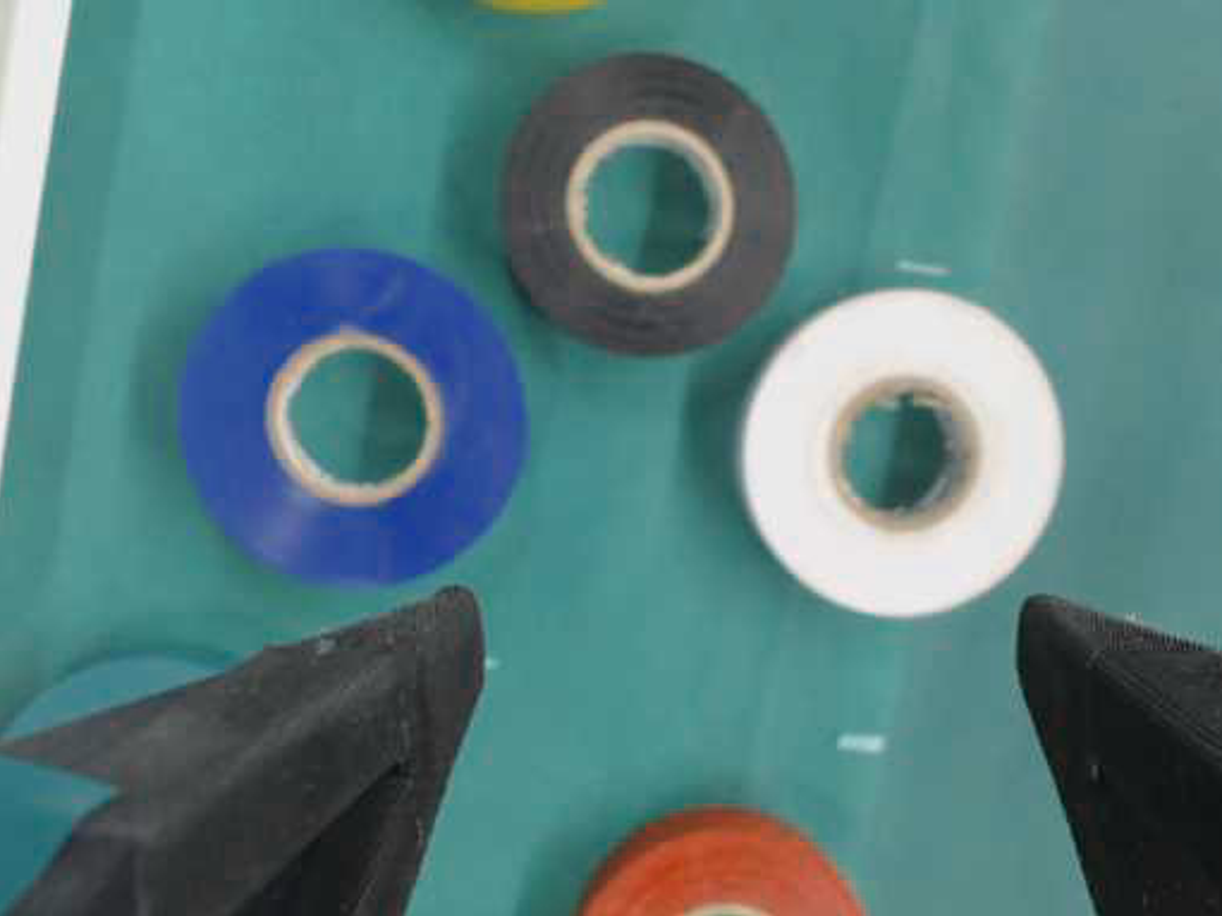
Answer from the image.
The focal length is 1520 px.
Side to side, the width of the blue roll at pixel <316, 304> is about 7.6 cm.
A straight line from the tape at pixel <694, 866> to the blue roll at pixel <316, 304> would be 15.9 cm long.
